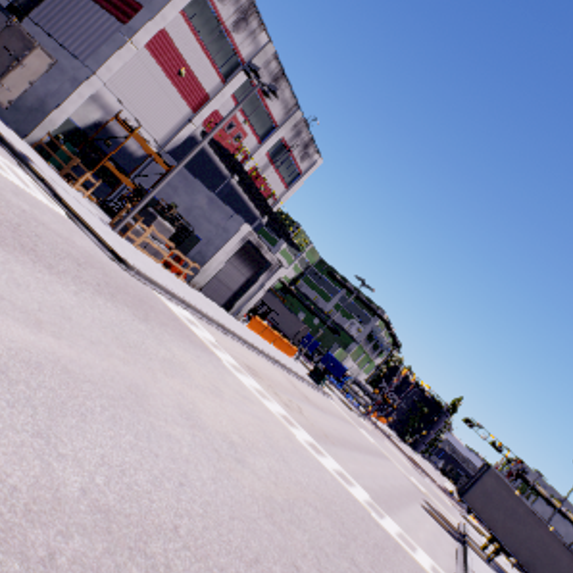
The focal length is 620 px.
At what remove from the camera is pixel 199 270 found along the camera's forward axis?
117 ft

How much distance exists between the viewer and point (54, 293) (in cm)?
1234

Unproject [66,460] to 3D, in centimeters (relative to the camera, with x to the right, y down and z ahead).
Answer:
(-230, 179, 694)

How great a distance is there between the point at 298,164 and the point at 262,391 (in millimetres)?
31646

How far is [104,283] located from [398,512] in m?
15.8

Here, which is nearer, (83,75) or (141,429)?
(141,429)

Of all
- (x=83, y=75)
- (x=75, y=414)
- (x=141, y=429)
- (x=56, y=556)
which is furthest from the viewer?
(x=83, y=75)

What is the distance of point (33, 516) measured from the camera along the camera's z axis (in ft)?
18.5

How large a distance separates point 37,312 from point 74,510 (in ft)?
16.4

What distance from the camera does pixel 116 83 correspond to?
1301 inches

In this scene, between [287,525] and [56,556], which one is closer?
[56,556]

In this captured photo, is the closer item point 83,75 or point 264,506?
point 264,506

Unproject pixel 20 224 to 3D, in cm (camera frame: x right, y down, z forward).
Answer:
(-637, -161, 1524)

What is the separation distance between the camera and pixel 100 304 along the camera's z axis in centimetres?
1473

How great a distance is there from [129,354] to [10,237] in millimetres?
3597

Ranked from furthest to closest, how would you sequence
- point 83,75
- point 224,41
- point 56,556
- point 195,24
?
point 224,41 > point 195,24 > point 83,75 > point 56,556

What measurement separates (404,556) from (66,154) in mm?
25169

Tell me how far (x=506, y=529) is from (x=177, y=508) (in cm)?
3356

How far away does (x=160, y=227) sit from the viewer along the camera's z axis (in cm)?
3077

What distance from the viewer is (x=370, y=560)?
14332 millimetres

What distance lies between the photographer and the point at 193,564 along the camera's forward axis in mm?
7252

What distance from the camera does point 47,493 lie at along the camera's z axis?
6.10 metres

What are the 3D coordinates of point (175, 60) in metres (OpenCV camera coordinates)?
(-6.33, -13.20, 34.85)
